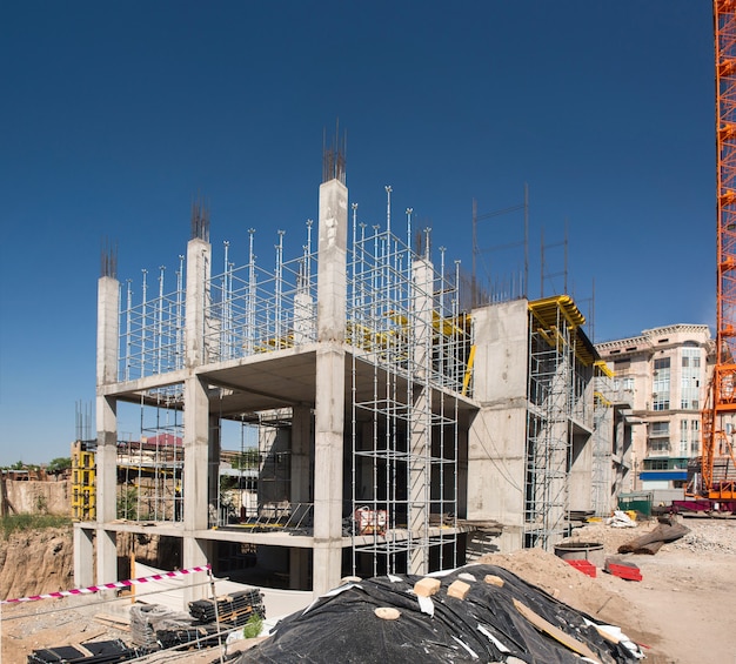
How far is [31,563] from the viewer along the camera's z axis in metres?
24.9

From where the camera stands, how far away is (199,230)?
18141mm

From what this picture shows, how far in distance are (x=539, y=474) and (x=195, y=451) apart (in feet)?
47.7

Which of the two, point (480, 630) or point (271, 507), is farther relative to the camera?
point (271, 507)

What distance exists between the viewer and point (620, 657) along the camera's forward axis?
836cm

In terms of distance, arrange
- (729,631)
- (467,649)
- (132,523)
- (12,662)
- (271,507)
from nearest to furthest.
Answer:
(467,649)
(729,631)
(12,662)
(132,523)
(271,507)

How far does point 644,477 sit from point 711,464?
1980 centimetres

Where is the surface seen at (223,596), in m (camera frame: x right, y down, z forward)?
(-3.60, 6.62, 14.77)

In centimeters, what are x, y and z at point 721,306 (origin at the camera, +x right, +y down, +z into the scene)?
(2479, -182, 4144)

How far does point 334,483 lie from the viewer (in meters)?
14.1

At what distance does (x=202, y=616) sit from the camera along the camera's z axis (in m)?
13.9

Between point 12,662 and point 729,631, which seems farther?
point 12,662

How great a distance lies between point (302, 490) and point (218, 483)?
393cm

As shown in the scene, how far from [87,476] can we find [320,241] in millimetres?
14455

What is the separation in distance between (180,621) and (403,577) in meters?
9.74

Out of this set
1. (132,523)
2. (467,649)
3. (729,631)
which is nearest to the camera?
(467,649)

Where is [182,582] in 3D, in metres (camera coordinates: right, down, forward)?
(-5.34, 7.22, 17.03)

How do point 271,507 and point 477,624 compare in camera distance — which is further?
point 271,507

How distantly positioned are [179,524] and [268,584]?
6.48 metres

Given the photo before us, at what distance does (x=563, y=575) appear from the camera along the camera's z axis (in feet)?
47.4

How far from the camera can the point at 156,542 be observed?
27562 millimetres

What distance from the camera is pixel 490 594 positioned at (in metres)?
7.62

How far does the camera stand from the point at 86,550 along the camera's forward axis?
21281 millimetres
